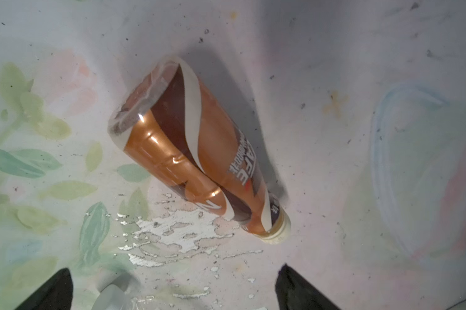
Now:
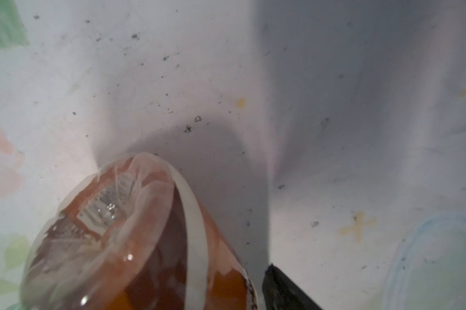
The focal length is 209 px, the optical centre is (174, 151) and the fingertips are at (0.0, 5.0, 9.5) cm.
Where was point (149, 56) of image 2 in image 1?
out of view
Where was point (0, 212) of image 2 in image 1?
[82, 124]
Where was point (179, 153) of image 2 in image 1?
[197, 59]
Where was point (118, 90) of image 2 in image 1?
[153, 18]
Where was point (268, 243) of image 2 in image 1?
[270, 127]
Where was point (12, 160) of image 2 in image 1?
[89, 81]
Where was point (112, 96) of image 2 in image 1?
[150, 23]
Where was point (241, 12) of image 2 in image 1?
out of view
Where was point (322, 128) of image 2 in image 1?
[291, 25]
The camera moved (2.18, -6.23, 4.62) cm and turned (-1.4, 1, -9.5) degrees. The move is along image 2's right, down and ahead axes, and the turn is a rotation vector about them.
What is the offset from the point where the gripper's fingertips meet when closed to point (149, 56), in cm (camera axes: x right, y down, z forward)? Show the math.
Match in image 1: out of view, so can't triangulate
Estimated depth ~ 8.5 cm
Right of the camera ~ -1.0 cm
Down from the camera ~ -3.7 cm
Offset = (right, down, depth) - fingertips = (-1.0, -3.7, 8.5) - (0.0, 5.0, 9.5) = (-1.0, -8.7, -1.0) cm
Is that point where the fingertips would close? no
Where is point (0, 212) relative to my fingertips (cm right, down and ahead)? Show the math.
Match in image 1: (82, 124)
Lens distortion: small
Without the rotation = (82, 124) rotated by (1.4, -1, 9.5) degrees = (83, 103)
Disparity in y = 103 - 212 = -109 px
Pixels from centre = 103 - 151 = -48 px
Depth = (focal length * move down - pixels from centre * move ahead) / disparity = (209 * (-6.23) - (-48) * 4.62) / (-109) = (-1302.07 - (-221.76)) / (-109) = -1080.31 / (-109) = 9.9 cm
Right of the camera ~ -8.2 cm
Down from the camera ~ 2.7 cm
Offset = (right, down, depth) - fingertips = (-8.2, 2.7, 9.9) - (0.0, 5.0, 9.5) = (-8.2, -2.3, 0.4) cm
Is that point where the fingertips would close? no
